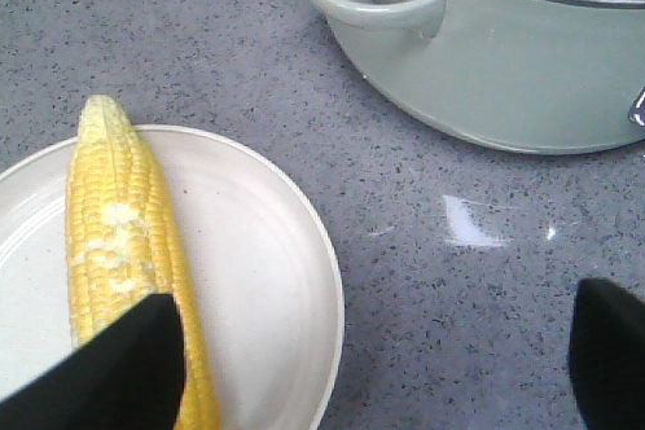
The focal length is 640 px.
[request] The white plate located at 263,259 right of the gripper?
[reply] no
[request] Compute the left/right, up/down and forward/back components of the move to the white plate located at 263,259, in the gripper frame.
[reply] left 5.4 centimetres / down 8.9 centimetres / forward 17.9 centimetres
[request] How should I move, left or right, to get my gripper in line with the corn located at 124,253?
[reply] left
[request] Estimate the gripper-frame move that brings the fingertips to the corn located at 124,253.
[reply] left 10.5 centimetres / down 6.3 centimetres / forward 14.1 centimetres
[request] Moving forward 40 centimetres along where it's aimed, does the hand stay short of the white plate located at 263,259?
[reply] no
